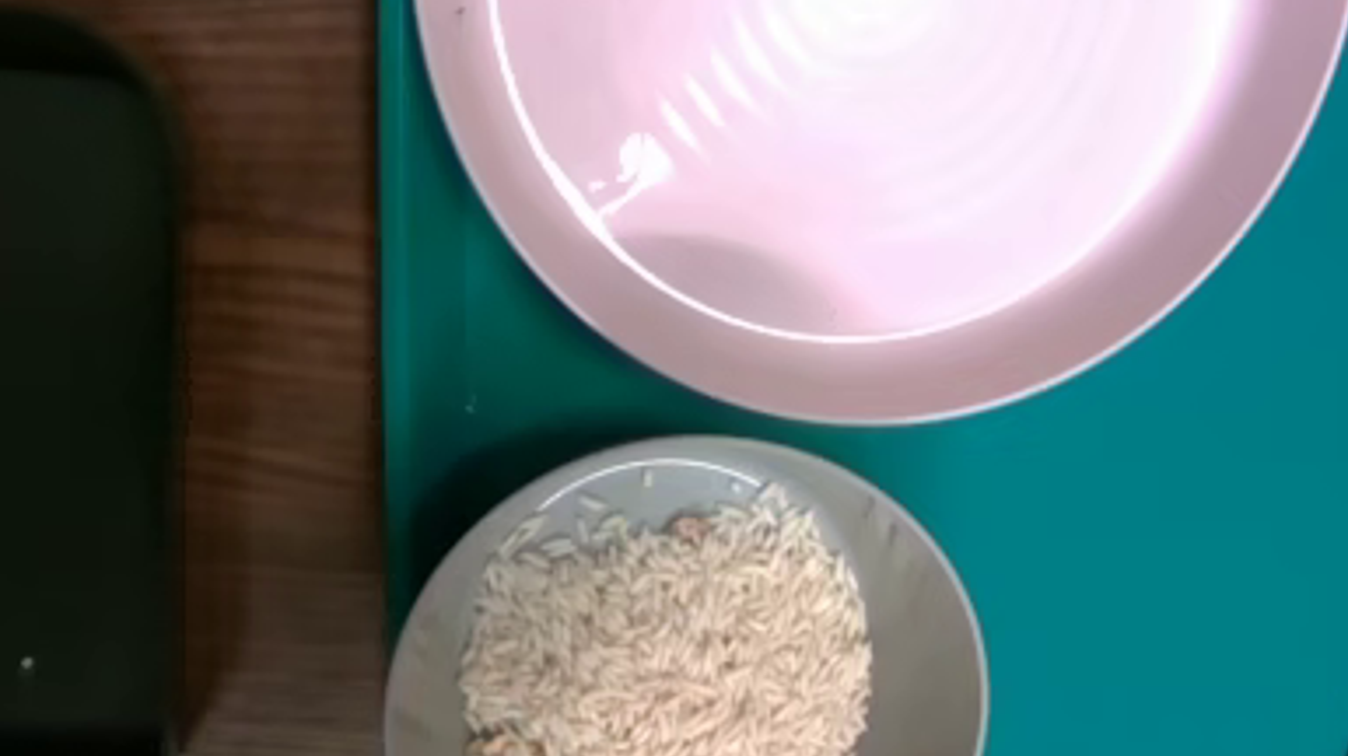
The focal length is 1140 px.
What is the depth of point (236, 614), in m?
0.262
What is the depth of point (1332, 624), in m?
0.286
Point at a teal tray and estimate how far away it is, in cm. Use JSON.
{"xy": [1178, 512], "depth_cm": 27.4}
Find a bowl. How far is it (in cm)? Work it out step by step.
Pixel: (884, 50)
Edges: (442, 106), (1318, 106)
Apparent size = 1318 − 442 = 876 px
Actual size ≈ 17.8 cm
Depth = focal length × actual size ÷ apparent size = 1140 × 17.8 ÷ 876 = 23.2 cm
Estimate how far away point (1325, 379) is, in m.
0.269
